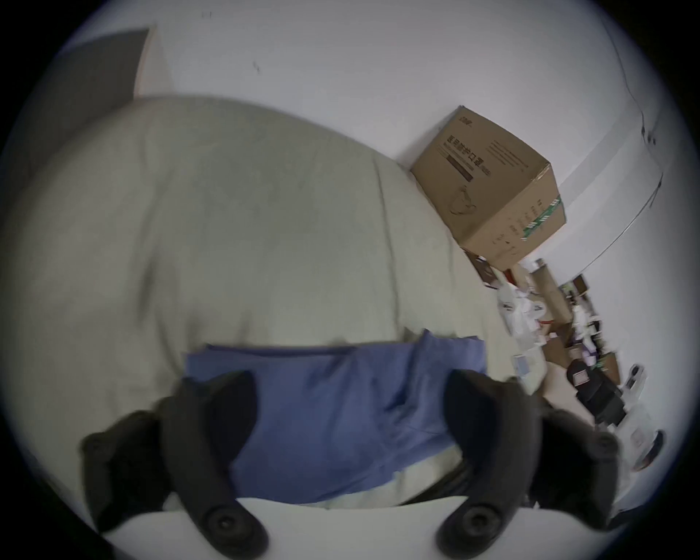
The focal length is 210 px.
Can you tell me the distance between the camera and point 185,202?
0.786ft

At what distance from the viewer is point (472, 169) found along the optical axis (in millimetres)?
690

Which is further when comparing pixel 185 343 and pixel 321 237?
pixel 321 237

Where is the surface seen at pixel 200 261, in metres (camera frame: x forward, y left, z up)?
(0.215, 0.187, 0.025)

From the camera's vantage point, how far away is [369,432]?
0.646 ft

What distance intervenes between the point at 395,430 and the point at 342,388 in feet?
0.29

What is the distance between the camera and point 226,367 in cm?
16.6

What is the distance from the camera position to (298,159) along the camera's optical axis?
46.5 centimetres

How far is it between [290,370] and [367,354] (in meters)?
0.10

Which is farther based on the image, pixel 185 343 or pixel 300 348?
pixel 300 348

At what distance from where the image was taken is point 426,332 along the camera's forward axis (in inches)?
11.90

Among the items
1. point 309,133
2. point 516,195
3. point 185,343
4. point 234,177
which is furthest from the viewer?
point 309,133

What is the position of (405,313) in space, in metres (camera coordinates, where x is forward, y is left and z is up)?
(0.346, -0.094, -0.056)

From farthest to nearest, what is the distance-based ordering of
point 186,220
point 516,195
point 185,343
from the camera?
point 516,195 → point 186,220 → point 185,343

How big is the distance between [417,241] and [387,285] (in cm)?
22.8

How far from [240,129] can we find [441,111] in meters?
0.94

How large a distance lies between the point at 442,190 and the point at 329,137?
1.793 feet

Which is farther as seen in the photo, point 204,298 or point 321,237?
point 321,237

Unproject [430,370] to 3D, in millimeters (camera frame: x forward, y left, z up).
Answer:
(270, -116, -130)

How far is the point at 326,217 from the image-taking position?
385 mm

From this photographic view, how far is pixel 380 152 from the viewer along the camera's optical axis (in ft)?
3.10

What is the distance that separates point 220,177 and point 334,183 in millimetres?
270

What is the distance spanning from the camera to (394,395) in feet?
0.77
